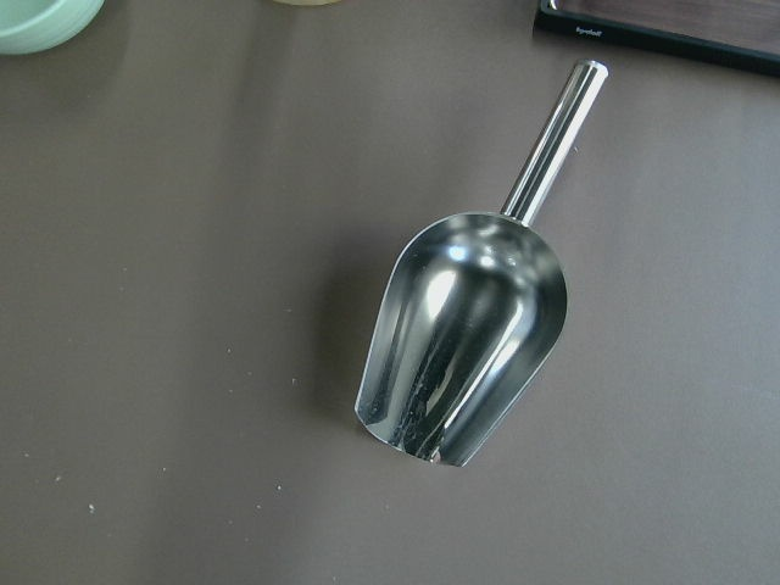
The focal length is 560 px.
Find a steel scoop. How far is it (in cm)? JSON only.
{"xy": [472, 311], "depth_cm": 32.1}
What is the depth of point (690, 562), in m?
0.33
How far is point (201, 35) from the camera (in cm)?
36.2
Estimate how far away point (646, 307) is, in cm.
34.0
